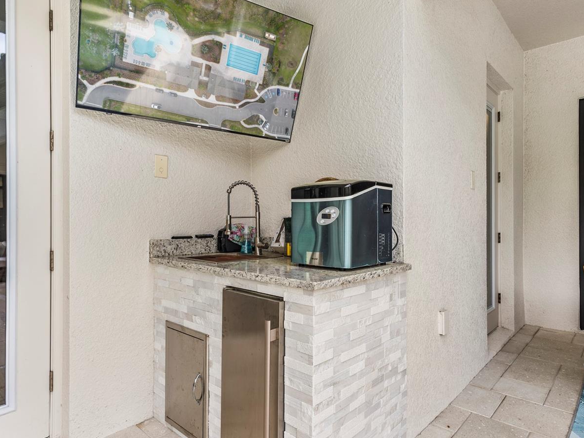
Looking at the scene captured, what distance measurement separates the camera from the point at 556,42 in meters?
3.67

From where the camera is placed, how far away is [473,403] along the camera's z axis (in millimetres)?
2307

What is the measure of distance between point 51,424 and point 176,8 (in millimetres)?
2036

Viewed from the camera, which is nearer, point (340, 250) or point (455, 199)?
point (340, 250)

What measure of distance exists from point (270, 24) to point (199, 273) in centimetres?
133

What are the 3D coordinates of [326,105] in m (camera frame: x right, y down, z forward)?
(0.19, -0.64, 2.17)

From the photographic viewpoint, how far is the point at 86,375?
1831 millimetres

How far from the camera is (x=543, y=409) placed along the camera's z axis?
88.3 inches

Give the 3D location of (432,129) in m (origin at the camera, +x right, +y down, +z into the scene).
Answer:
(0.77, -0.49, 2.13)

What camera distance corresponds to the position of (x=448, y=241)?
2315mm

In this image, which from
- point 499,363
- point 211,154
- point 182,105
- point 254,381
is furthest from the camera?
point 499,363

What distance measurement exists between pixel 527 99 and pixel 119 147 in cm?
382

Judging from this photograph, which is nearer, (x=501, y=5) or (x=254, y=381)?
(x=254, y=381)

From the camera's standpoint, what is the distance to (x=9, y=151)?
1673mm

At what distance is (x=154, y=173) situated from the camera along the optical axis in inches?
81.4

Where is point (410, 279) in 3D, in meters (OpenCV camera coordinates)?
(0.58, 0.30, 1.94)

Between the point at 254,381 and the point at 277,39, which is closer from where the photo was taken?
the point at 254,381

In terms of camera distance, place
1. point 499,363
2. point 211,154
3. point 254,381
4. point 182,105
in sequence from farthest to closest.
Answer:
point 499,363
point 211,154
point 182,105
point 254,381

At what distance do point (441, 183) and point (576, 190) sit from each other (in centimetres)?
225

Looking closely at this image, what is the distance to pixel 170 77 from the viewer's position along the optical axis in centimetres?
181

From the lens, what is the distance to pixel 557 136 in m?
3.72

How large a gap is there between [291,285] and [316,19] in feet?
5.23

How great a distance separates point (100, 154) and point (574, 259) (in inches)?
159
